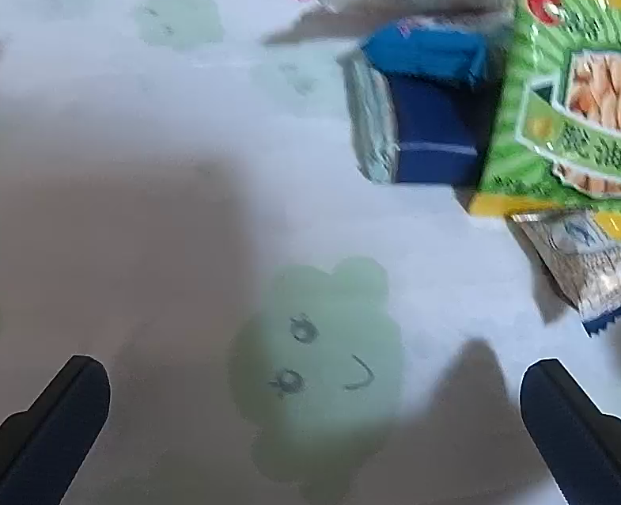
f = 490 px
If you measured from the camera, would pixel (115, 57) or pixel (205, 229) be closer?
pixel (205, 229)

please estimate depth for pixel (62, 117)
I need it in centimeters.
17.8 centimeters

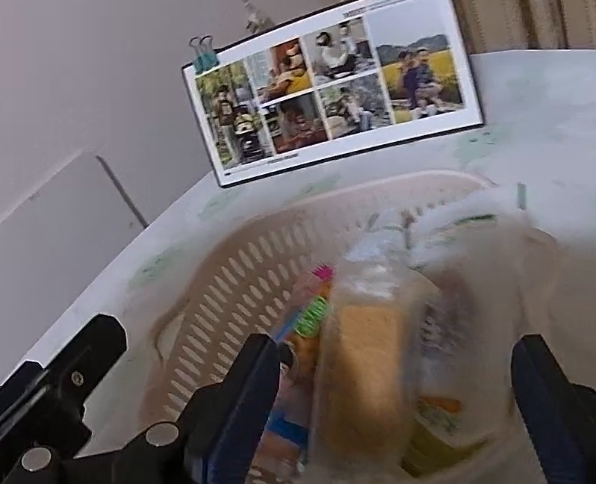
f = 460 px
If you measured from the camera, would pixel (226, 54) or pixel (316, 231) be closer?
pixel (316, 231)

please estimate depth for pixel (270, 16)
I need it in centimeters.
103.8 centimeters

